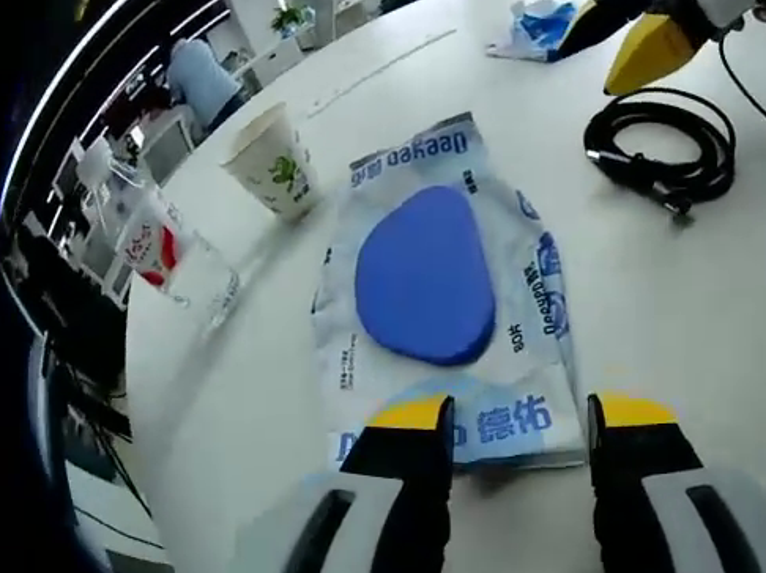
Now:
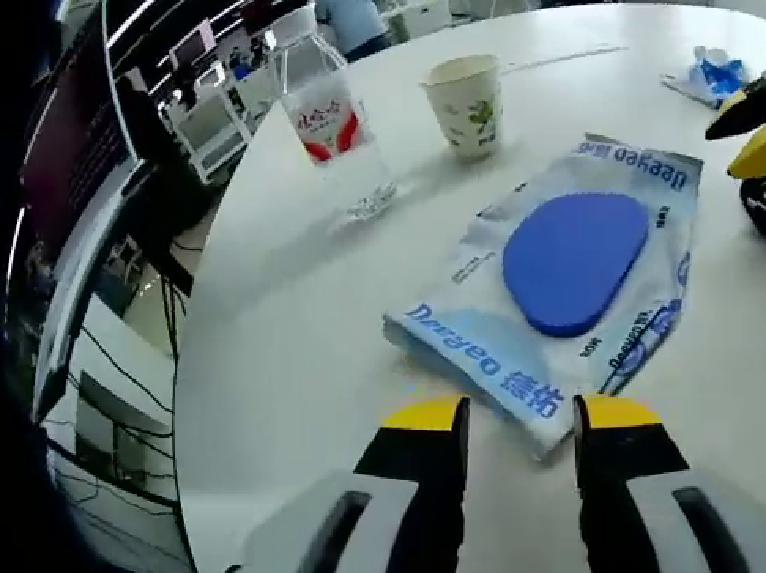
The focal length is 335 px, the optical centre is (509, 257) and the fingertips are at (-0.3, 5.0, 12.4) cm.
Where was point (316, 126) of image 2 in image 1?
[140, 256]
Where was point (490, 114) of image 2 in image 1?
[294, 167]
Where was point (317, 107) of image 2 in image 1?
[134, 237]
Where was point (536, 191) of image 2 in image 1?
[345, 248]
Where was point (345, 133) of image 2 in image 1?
[166, 250]
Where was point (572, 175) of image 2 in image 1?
[366, 207]
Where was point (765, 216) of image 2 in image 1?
[616, 164]
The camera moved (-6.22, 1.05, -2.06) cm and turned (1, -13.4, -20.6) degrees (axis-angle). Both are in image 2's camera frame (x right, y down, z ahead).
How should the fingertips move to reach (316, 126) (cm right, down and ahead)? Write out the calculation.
Match in image 1: (140, 256)
Lens distortion: too large to triangulate
Estimated depth ≈ 18.6 cm
Right of the camera ≈ -13.1 cm
Down from the camera ≈ -8.8 cm
From the fingertips = (right, down, depth) - fingertips = (-13.1, -8.8, 18.6) - (-0.3, 5.0, 12.4) = (-12.8, -13.8, 6.2) cm
Is that point where the fingertips would close? no
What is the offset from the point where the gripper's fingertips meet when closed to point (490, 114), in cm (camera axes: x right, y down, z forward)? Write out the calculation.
Match in image 1: (294, 167)
Lens distortion: too large to triangulate
Estimated depth ≈ 26.1 cm
Right of the camera ≈ -1.5 cm
Down from the camera ≈ -12.0 cm
From the fingertips = (right, down, depth) - fingertips = (-1.5, -12.0, 26.1) - (-0.3, 5.0, 12.4) = (-1.2, -17.0, 13.7) cm
Is that point where the fingertips would close? no
